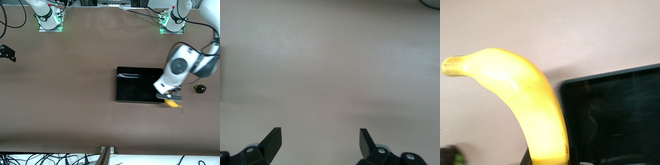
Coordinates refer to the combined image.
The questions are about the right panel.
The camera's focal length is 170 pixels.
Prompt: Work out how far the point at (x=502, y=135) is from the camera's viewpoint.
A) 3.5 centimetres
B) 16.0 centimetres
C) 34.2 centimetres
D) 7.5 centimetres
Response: C

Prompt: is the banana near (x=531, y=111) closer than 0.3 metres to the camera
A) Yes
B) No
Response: A

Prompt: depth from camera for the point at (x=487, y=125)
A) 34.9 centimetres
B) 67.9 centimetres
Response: A

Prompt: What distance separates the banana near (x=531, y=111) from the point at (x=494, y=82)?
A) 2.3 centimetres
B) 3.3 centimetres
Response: B

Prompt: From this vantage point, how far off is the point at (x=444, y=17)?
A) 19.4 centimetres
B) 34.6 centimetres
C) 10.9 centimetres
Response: B

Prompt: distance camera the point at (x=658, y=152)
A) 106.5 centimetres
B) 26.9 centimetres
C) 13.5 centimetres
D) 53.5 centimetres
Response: B

